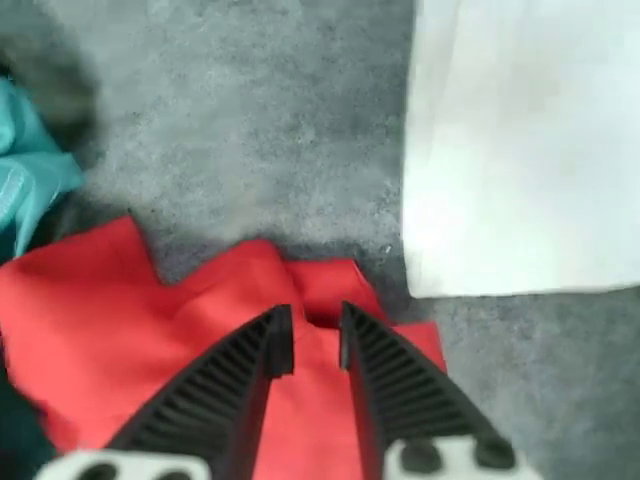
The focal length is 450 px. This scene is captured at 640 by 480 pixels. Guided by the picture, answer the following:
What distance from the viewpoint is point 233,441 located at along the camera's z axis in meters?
0.083

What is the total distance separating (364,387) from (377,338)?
19mm

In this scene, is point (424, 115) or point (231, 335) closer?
point (231, 335)

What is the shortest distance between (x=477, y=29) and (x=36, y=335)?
183mm

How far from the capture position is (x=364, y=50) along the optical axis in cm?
15.0

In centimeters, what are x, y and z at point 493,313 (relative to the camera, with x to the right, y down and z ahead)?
(7.7, 3.2, 19.1)

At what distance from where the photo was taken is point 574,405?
20.8 cm

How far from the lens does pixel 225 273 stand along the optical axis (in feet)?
0.575

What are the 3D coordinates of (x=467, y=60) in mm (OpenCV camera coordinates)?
(52, -58, 152)

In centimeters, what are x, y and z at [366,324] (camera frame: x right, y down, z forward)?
(1.5, 2.3, 11.9)

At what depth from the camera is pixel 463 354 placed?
0.655 ft

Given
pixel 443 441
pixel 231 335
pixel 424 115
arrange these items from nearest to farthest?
pixel 443 441
pixel 231 335
pixel 424 115

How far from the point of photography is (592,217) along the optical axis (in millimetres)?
176

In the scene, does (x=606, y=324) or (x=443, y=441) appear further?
(x=606, y=324)

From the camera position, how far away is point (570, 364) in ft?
0.660

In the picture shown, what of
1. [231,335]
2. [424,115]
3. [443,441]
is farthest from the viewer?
[424,115]

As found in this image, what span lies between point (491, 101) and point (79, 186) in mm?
151

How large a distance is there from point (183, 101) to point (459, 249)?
0.117 meters

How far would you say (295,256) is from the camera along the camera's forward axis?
181 millimetres

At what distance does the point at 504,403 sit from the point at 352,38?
168 mm

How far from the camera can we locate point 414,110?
0.158 meters

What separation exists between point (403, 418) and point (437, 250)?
0.103 metres

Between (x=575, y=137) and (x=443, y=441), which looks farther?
(x=575, y=137)
